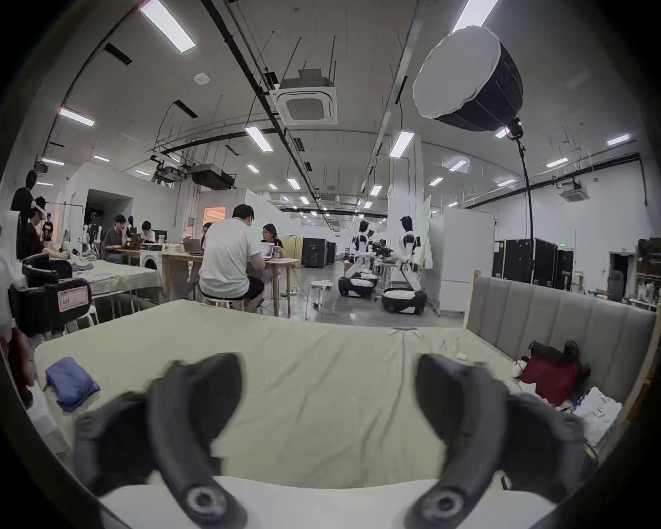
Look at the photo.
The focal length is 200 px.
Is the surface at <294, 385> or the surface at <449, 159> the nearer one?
the surface at <294, 385>
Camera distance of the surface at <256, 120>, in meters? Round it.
4.6 m
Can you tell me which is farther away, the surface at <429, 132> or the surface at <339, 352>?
the surface at <429, 132>
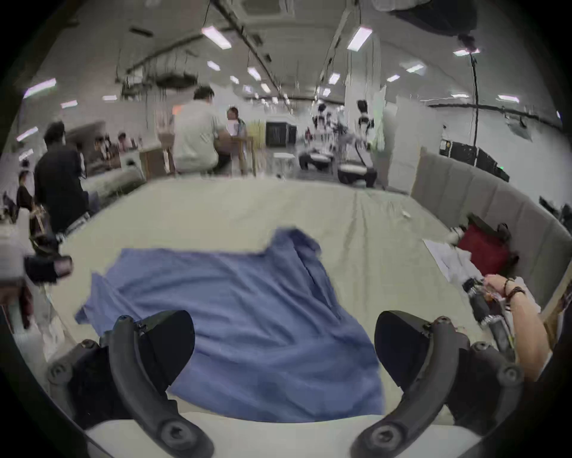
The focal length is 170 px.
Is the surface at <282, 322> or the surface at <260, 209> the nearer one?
the surface at <282, 322>
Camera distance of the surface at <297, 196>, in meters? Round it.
0.8 m
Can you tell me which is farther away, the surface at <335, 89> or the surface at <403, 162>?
the surface at <335, 89>
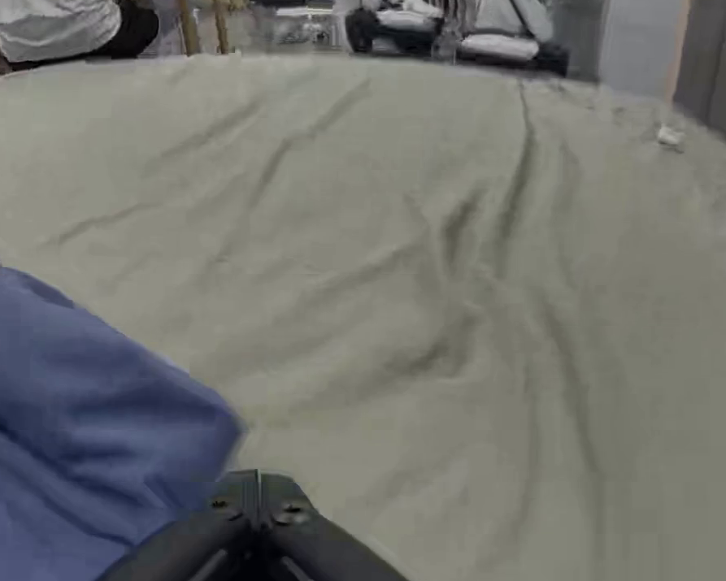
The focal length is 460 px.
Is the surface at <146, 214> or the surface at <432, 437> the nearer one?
the surface at <432, 437>
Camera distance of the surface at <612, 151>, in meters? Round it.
0.6 m
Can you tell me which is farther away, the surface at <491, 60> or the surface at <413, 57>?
the surface at <413, 57>
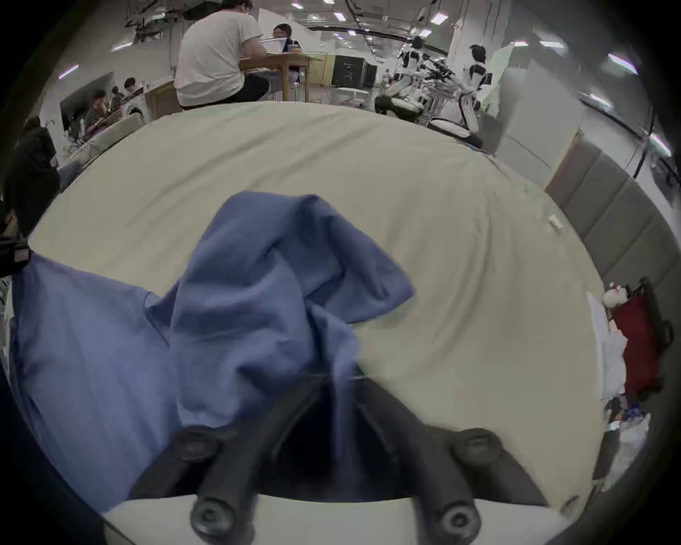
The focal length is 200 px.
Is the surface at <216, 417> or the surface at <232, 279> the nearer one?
the surface at <216, 417>
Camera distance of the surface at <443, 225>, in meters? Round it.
0.2 m
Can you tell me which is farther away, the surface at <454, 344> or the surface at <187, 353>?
the surface at <454, 344>
